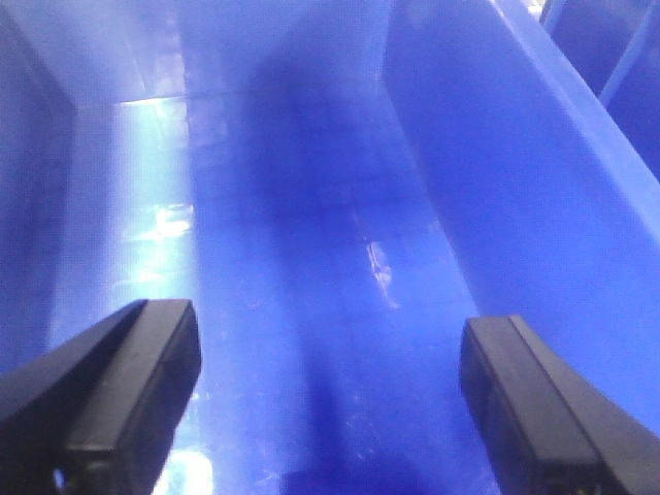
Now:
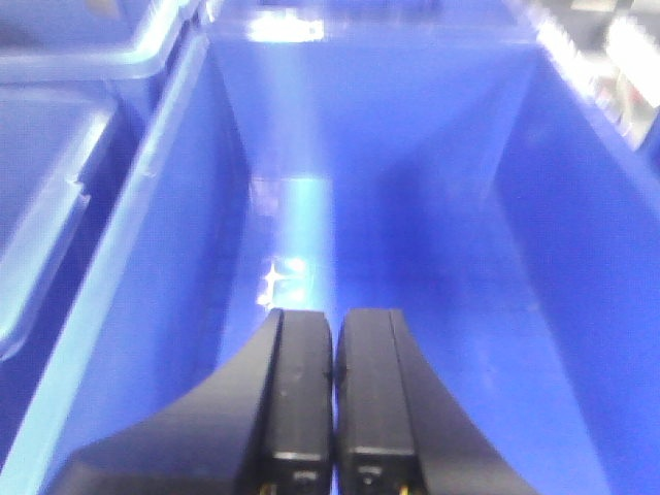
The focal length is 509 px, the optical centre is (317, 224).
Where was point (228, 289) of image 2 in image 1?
[53, 271]
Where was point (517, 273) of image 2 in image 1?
[415, 189]
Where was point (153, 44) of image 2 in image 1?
out of view
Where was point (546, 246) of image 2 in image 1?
[444, 155]
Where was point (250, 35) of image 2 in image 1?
out of view
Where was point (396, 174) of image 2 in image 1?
[263, 80]
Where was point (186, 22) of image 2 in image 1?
out of view
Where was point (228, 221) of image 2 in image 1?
[43, 176]
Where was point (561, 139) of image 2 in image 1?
[450, 14]
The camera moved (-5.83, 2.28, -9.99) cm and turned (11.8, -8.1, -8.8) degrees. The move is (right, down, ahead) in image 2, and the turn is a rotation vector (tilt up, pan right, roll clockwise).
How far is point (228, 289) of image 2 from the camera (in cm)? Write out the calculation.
Same point in image 1: (53, 271)
Lens distortion: small
Corrected for the turn = (53, 271) rotated by (-11.8, 8.1, 8.8) degrees = (120, 338)
Disparity in x = 120 - 228 = -108 px
Pixels from centre = 120 - 317 = -197 px
Depth = (focal length × move right - pixels from centre × move ahead) / disparity = (509 × (-5.83) - (-197) × (-9.99)) / (-108) = (-2967.47 - 1968.03) / (-108) = -4935.5 / (-108) = 45.7 cm
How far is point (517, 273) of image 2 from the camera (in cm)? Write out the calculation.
Same point in image 1: (415, 189)
Lens distortion: small
Corrected for the turn = (415, 189) rotated by (-11.8, 8.1, 8.8) degrees = (490, 317)
Disparity in y = 317 - 273 = 44 px
Pixels from centre = 317 - 224 = 93 px
Depth = (focal length × move down - pixels from centre × move ahead) / disparity = (509 × 2.28 - 93 × (-9.99)) / 44 = (1160.52 - (-929.07)) / 44 = 2089.59 / 44 = 47.5 cm
